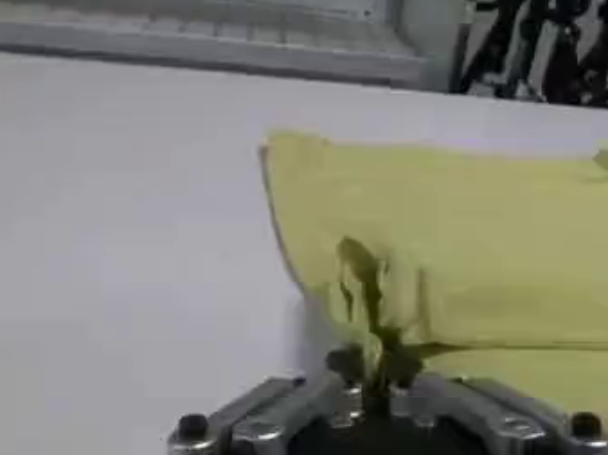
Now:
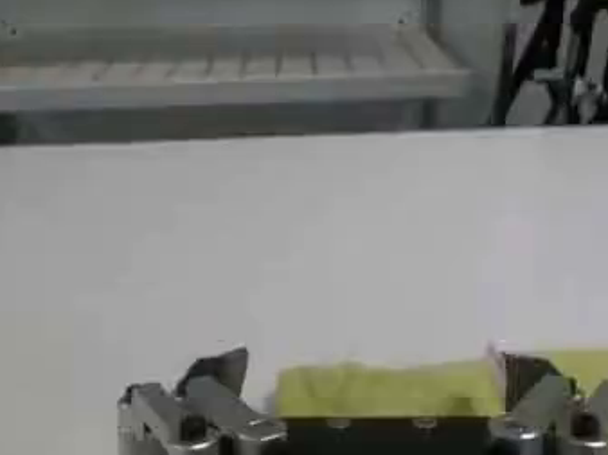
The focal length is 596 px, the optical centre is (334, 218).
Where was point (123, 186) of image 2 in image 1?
[118, 94]
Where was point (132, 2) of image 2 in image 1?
out of view
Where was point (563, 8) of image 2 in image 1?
[515, 17]
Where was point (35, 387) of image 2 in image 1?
[60, 211]
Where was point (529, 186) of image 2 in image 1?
[468, 134]
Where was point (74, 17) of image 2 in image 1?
out of view
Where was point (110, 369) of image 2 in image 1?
[122, 207]
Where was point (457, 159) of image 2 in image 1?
[410, 110]
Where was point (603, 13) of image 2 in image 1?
[548, 24]
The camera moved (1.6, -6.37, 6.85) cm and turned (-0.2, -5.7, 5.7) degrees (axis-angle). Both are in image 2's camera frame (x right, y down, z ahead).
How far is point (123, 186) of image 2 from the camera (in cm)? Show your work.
Match in image 1: (118, 94)
Lens distortion: small
Without the rotation = (118, 94) rotated by (0.2, 5.7, -5.7) degrees = (172, 114)
Shift in y = 114 - 186 = -72 px
Pixels from centre = 114 - 218 = -104 px
Depth = (focal length · move down - pixels from centre · move ahead) / shift = (596 · (-6.37) - (-104) · 6.85) / (-72) = (-3796.52 - (-712.4)) / (-72) = -3084.12 / (-72) = 42.8 cm
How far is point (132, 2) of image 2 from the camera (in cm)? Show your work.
Match in image 1: out of view, so can't triangulate
Depth ≈ 119.5 cm
